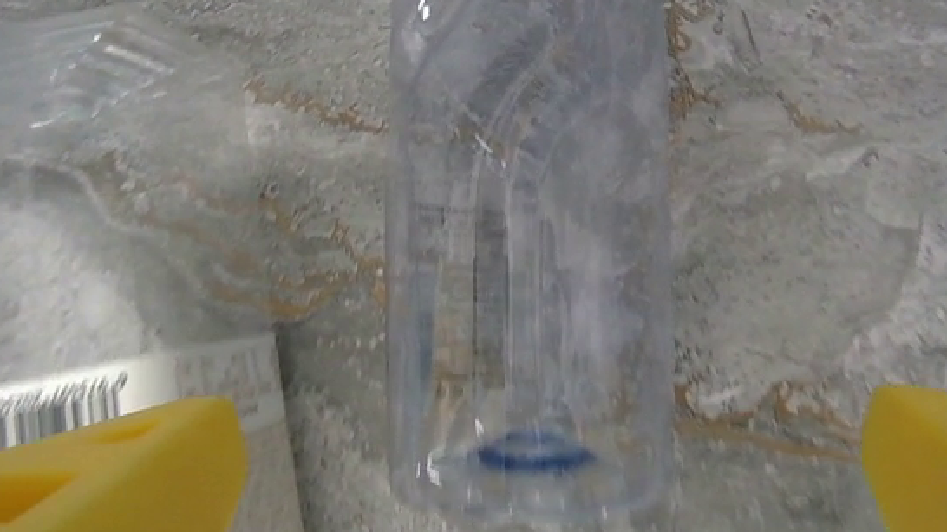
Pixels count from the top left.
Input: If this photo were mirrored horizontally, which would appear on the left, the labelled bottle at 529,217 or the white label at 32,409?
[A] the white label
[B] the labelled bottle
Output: B
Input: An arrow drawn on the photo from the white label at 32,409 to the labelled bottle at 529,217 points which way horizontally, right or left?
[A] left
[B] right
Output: B
